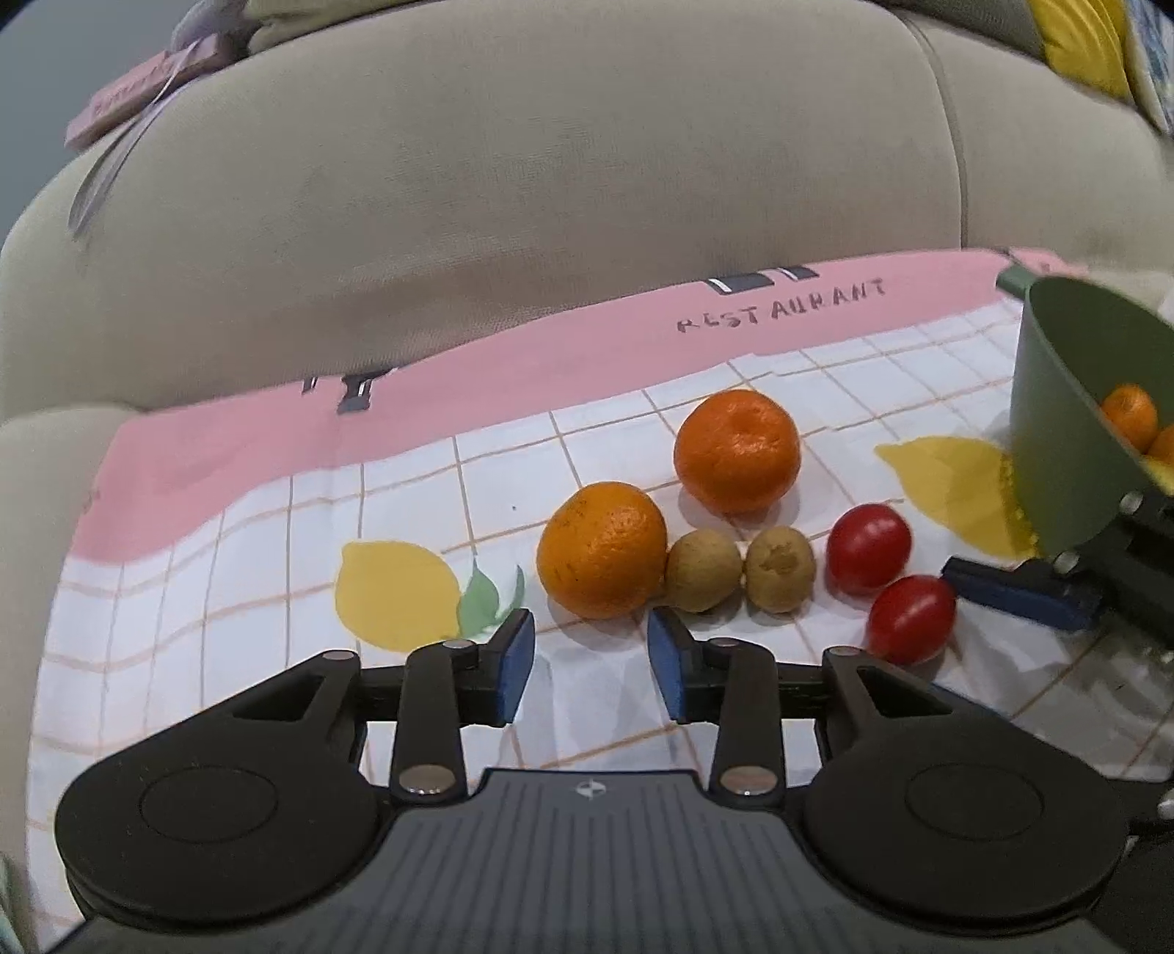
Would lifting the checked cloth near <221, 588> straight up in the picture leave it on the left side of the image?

yes

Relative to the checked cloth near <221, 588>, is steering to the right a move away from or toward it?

away from

